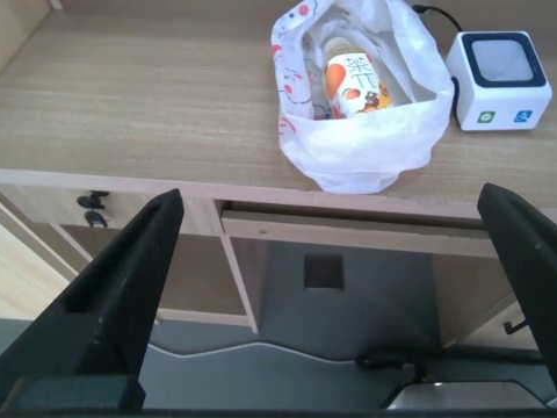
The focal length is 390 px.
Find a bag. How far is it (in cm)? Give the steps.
Position in the image: (363, 138)
Edges: (279, 96), (453, 96)
Apparent size = 453 - 279 = 174 px
Actual size ~ 17.5 cm
Depth = focal length * actual size / apparent size = 390 * 17.5 / 174 = 39.2 cm
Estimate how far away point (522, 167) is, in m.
0.445
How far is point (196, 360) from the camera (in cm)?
100.2
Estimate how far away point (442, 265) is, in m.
1.065
